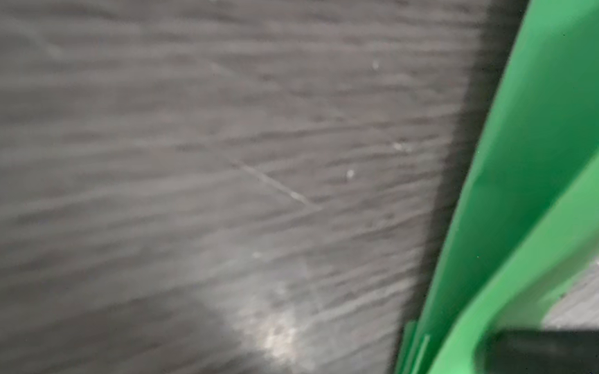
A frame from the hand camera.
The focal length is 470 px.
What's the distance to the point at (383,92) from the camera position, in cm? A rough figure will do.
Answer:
7
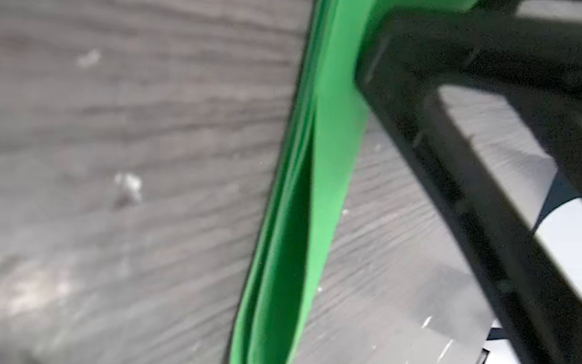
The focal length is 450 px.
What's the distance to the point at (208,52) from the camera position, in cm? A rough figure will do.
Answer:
6
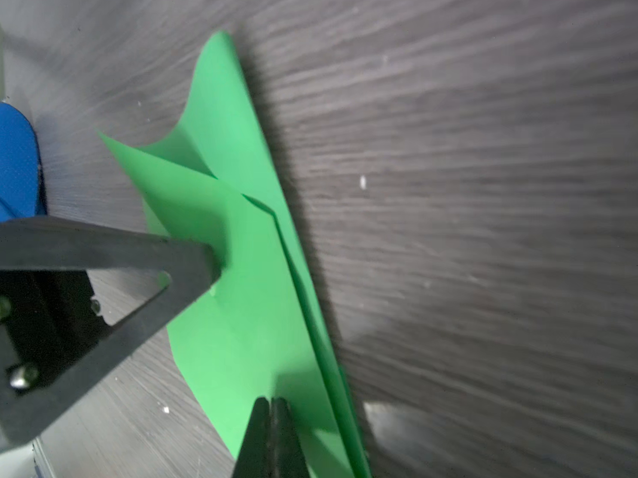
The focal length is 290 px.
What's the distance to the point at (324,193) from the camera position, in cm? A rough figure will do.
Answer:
8
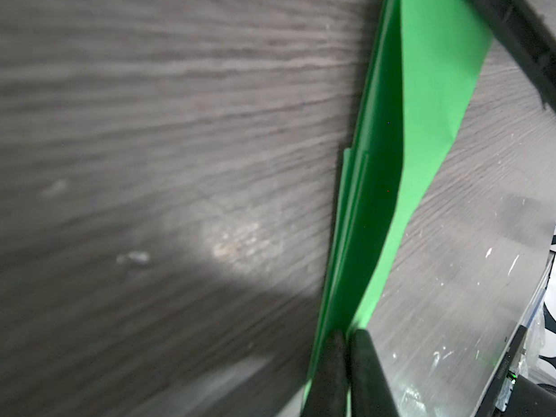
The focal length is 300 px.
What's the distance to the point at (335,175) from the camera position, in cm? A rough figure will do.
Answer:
8
